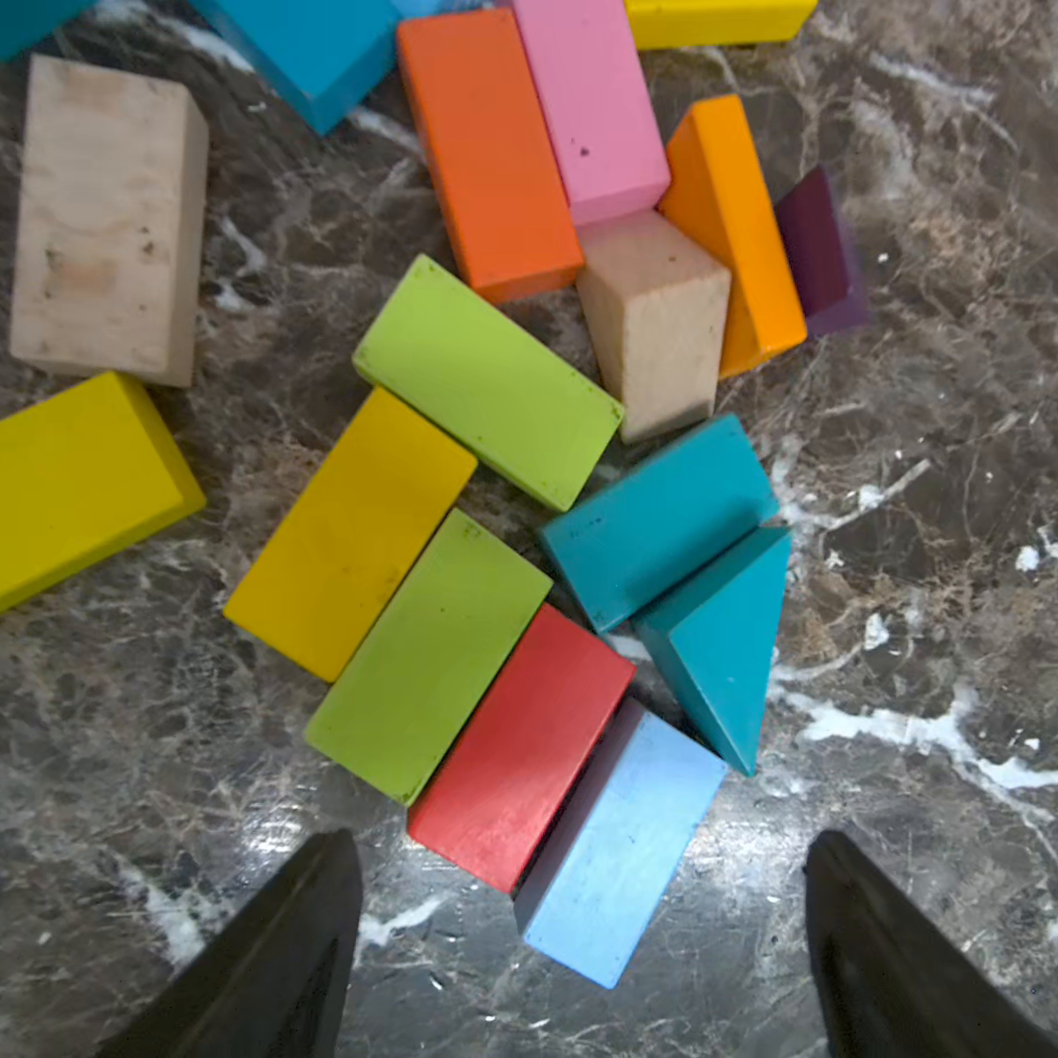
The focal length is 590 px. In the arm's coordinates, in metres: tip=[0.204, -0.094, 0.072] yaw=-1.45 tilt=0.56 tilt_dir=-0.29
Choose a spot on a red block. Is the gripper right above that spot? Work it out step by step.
Red block: pixel (525, 751)
Where the gripper would land: (525, 758)
Error right in the picture ≈ 0.000 m
Error up in the picture ≈ 0.002 m
Picture right, in the arm's axes = (cos(yaw), sin(yaw)) = (cos(-1.45), sin(-1.45)) = (0.121, -0.993)
Picture up, in the arm's axes = (-sin(yaw), cos(yaw)) = (0.993, 0.121)
Move = error right × picture right + error up × picture up = 0.000 × (0.121, -0.993) + 0.002 × (0.993, 0.121) = (0.002, 0.000) m
New position = tip + move = (0.204, -0.094) + (0.002, 0.000) = (0.206, -0.094) m
Length of the move = √(0.002² + 0.000²) = 0.002 m
Lined up (within 0.02 m)? 0.002 < 0.02, so yes
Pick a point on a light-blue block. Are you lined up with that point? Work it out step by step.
Light-blue block: pixel (620, 850)
Where the gripper would land: (525, 758)
Error right in the picture ≈ 0.025 m
Error up in the picture ≈ -0.023 m
Picture right, in the arm's axes = (cos(yaw), sin(yaw)) = (cos(-1.45), sin(-1.45)) = (0.121, -0.993)
Picture up, in the arm's axes = (-sin(yaw), cos(yaw)) = (0.993, 0.121)
Move = error right × picture right + error up × picture up = 0.025 × (0.121, -0.993) + (-0.023) × (0.993, 0.121) = (-0.020, -0.028) m
New position = tip + move = (0.204, -0.094) + (-0.020, -0.028) = (0.184, -0.122) m
Length of the move = √((-0.020)² + (-0.028)²) = 0.034 m
Lined up (within 0.02 m)? 0.034 ≥ 0.02, so no
